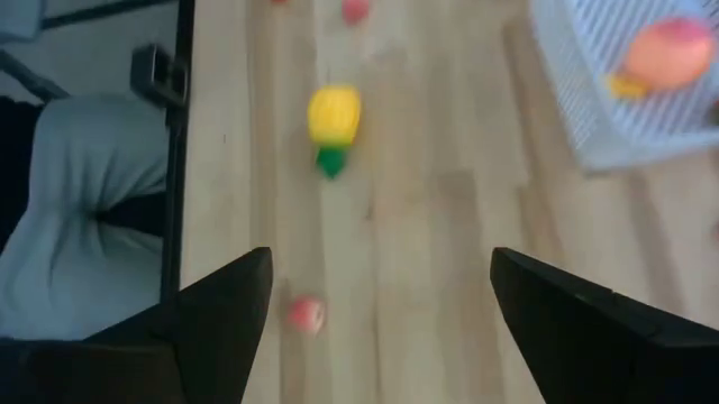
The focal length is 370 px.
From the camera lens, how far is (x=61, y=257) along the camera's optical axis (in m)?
0.417

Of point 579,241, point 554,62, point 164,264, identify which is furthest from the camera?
point 164,264

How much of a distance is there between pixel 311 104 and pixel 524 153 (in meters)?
0.181

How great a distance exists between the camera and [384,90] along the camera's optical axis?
0.342 m

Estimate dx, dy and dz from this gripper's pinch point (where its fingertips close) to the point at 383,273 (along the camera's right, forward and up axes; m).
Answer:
(0.011, 0.194, -0.041)

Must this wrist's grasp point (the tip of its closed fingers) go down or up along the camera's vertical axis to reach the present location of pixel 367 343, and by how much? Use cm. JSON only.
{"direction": "down", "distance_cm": 9.6}

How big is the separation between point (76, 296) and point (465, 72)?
47.7cm

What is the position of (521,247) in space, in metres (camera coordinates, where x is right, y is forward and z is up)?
(0.130, 0.288, -0.036)

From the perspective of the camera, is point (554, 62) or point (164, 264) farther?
point (164, 264)

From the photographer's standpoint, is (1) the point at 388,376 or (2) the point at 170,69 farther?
(2) the point at 170,69

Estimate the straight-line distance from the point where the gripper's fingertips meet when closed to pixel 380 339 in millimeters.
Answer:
204

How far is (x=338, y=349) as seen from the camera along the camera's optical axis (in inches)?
11.65

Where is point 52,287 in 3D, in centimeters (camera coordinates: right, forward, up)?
(-34.3, 40.5, -9.7)

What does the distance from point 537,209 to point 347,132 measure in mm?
165

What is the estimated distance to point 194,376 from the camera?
0.199 ft

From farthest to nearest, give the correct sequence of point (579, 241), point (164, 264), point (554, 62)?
point (164, 264)
point (554, 62)
point (579, 241)

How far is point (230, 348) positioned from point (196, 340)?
0.048ft

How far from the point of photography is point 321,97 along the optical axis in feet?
0.971

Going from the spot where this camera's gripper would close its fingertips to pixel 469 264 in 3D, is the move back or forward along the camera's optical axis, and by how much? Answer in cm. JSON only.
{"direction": "forward", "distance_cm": 18.2}

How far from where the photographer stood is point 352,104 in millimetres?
298

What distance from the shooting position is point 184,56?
15.52 inches

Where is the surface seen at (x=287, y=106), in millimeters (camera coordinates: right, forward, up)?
(-70, 359, 94)

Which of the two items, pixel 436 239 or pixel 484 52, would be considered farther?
pixel 484 52

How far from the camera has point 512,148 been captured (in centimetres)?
30.6

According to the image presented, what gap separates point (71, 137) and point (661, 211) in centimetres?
62.2

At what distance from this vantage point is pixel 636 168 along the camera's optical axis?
28.5 centimetres

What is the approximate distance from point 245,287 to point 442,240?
0.240 m
